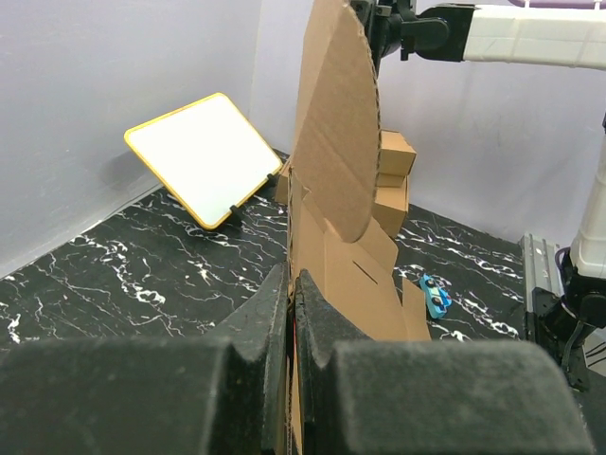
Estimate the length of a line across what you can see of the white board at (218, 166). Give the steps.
True size ≈ 21.0 cm
Opposite edges: (170, 112), (247, 198)
Apparent size = sqrt((247 - 170)^2 + (198 - 112)^2) = 115 px
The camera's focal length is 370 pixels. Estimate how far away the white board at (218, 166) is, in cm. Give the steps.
Depth = focal length * true size / apparent size = 370 * 21.0 / 115 = 67.6 cm
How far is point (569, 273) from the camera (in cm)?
54.4
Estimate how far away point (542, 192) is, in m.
0.778
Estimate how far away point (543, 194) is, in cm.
77.9
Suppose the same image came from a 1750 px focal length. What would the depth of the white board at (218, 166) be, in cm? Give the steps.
Depth = focal length * true size / apparent size = 1750 * 21.0 / 115 = 319.6 cm
